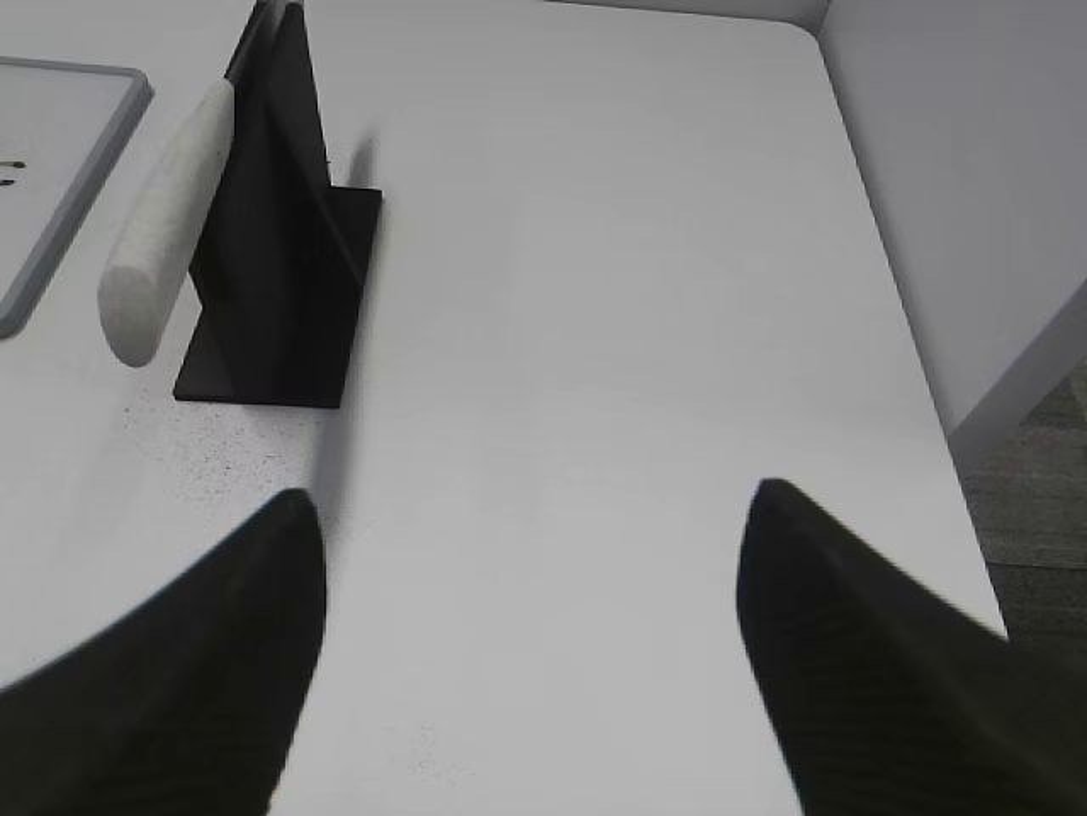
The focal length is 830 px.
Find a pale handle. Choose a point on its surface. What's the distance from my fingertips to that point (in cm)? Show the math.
Where the fingertips would meet: pixel (539, 552), depth ≈ 12.1 cm
Pale handle: pixel (157, 245), depth ≈ 25.8 cm
Ahead = object depth − fingertip depth = 25.8 − 12.1 = 13.7 cm
Right of the fingertips ≈ -11.9 cm
Down from the fingertips ≈ -6.6 cm
Straight-line distance = √(ahead² + right² + down²) = √(13.7² + (-11.9)² + (-6.6)²) = 19.3 cm
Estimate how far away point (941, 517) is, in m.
0.40
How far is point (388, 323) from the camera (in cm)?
44.3
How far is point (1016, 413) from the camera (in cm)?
41.9
